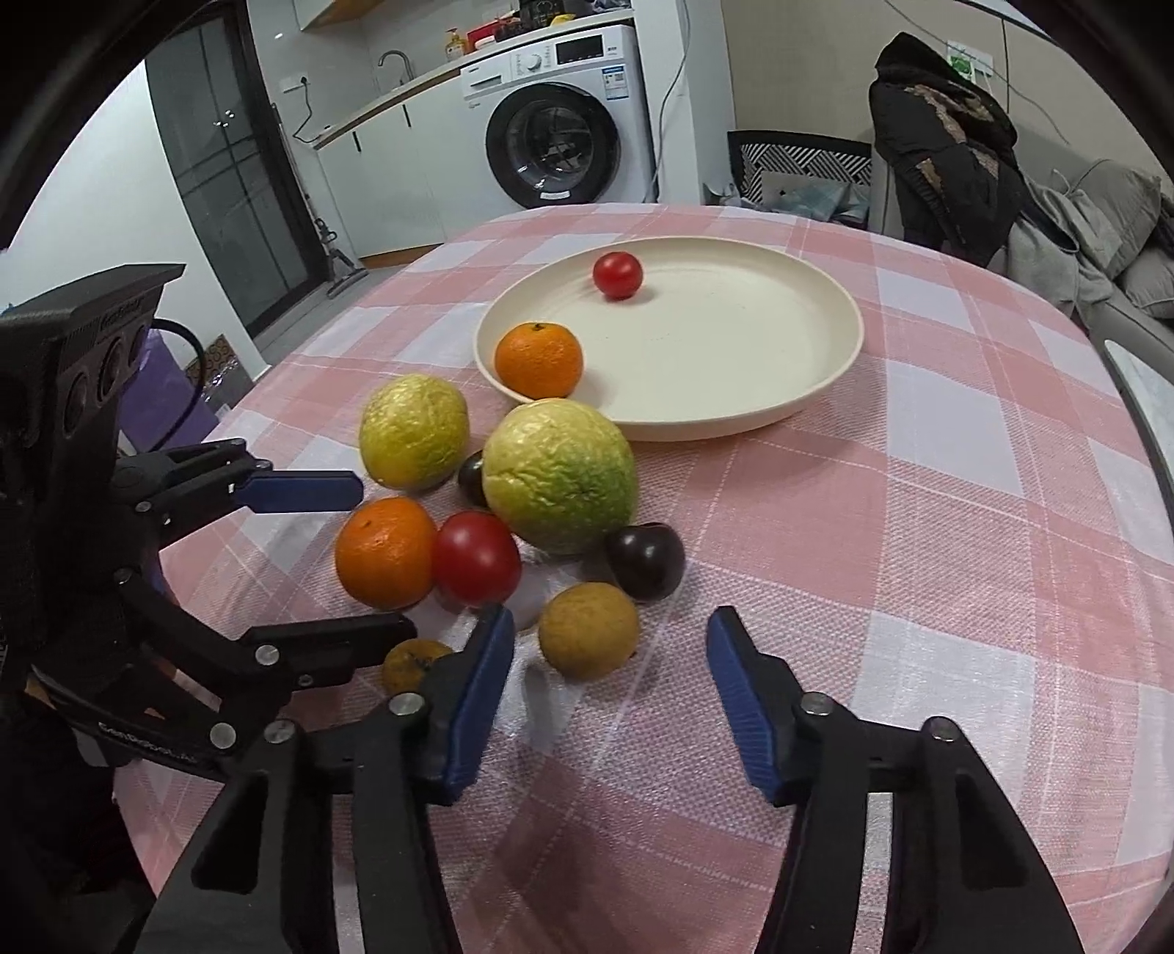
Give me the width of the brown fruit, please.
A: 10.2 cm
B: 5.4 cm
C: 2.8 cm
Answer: C
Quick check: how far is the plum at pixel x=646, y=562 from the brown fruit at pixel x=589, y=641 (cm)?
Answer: 2.8 cm
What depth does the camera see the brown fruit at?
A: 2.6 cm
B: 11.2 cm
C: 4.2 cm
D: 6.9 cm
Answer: B
